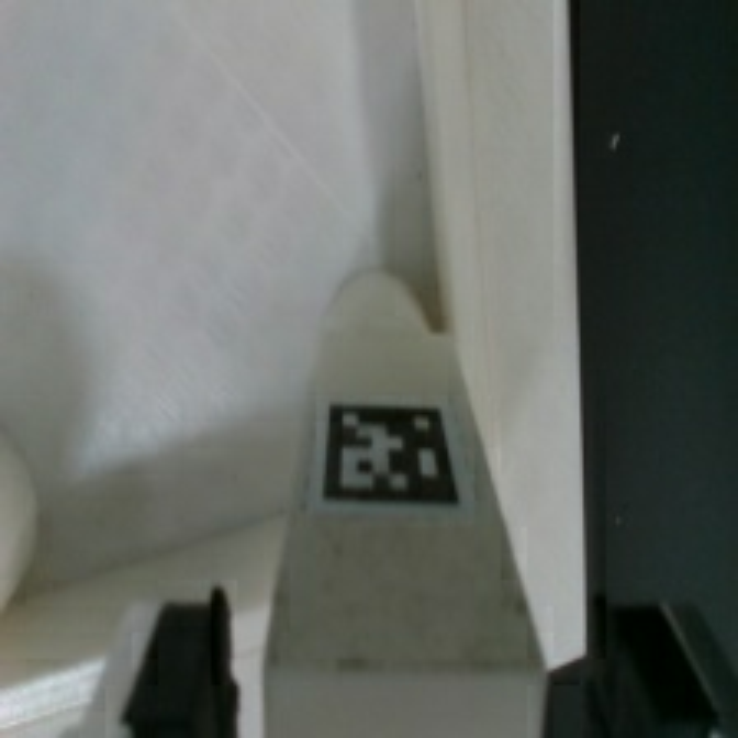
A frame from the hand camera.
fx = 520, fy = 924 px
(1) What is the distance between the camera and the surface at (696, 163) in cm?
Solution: 14.1
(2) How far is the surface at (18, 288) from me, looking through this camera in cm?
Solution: 13.8
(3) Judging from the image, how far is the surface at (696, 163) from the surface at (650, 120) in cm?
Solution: 1.5
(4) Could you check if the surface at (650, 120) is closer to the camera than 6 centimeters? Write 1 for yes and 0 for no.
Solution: 0
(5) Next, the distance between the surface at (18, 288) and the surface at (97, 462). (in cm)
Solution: 3.3
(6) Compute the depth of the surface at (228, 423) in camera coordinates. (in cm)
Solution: 14.8
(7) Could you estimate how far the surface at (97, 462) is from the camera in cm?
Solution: 14.9
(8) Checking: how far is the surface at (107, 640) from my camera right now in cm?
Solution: 13.8
